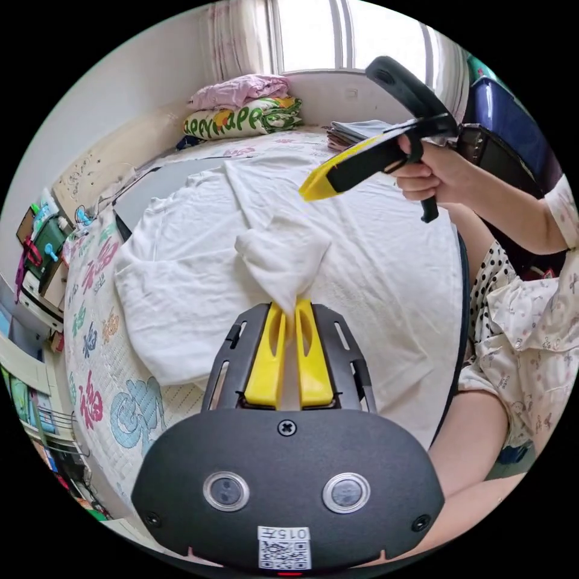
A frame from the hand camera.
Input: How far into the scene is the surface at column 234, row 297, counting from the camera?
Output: 32.0 cm
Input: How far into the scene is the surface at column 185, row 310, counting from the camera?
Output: 31.1 cm
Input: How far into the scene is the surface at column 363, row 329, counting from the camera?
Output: 27.4 cm
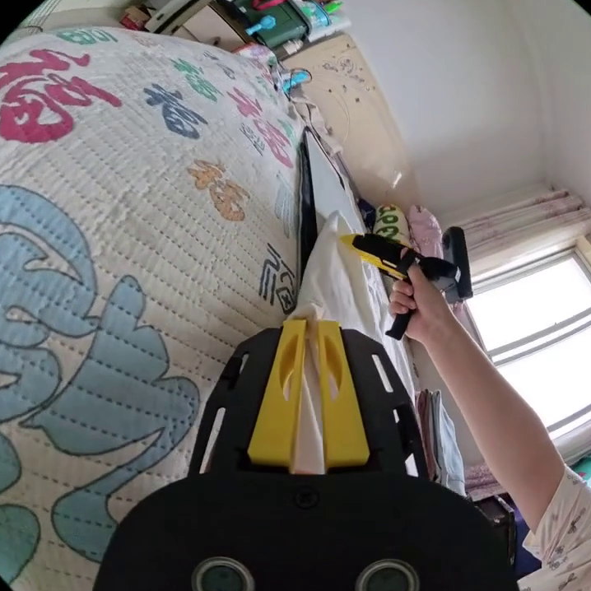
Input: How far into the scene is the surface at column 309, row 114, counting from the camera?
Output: 202.0 cm
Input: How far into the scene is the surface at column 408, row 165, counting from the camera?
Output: 294.3 cm
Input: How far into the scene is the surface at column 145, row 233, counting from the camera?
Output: 20.1 cm
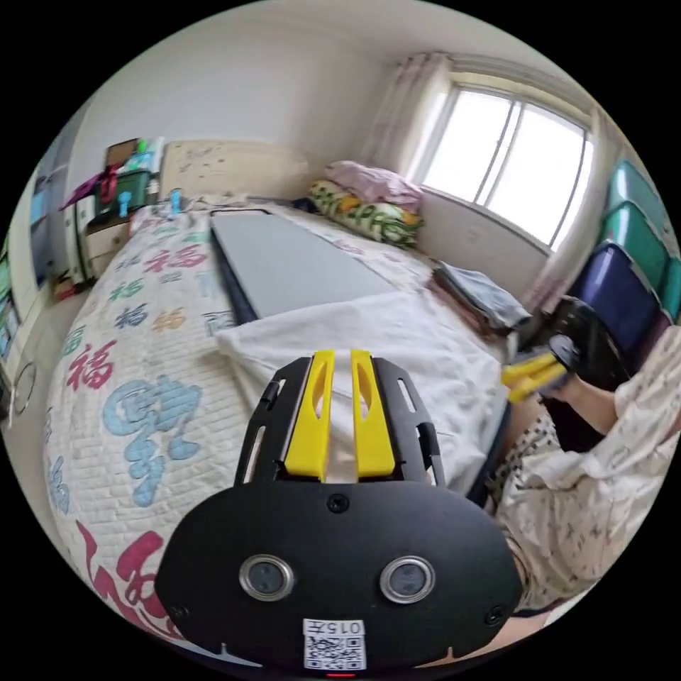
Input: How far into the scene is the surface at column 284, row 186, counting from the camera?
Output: 261.3 cm
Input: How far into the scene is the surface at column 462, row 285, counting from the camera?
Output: 118.2 cm
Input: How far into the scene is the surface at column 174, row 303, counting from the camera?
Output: 54.3 cm
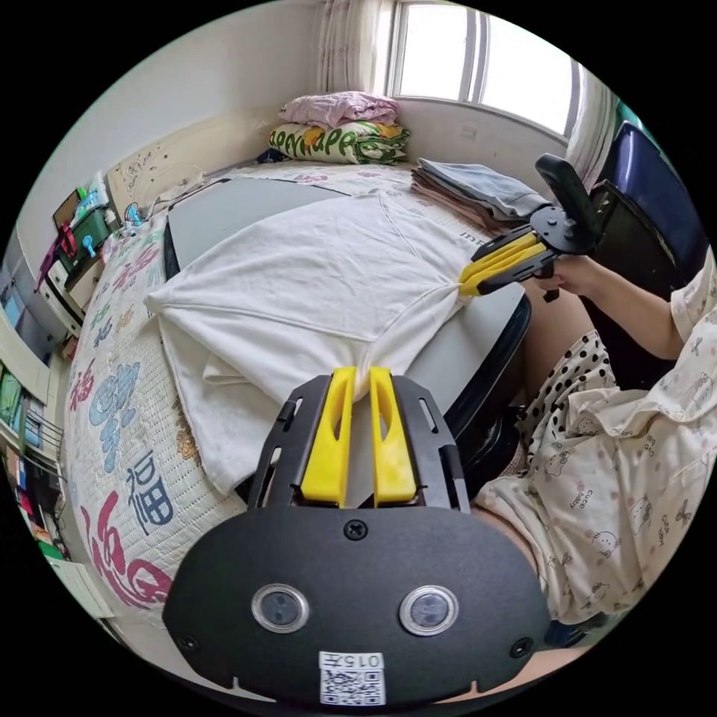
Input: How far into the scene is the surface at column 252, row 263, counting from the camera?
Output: 41.9 cm
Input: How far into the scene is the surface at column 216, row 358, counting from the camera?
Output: 32.1 cm
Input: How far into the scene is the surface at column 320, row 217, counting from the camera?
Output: 52.8 cm
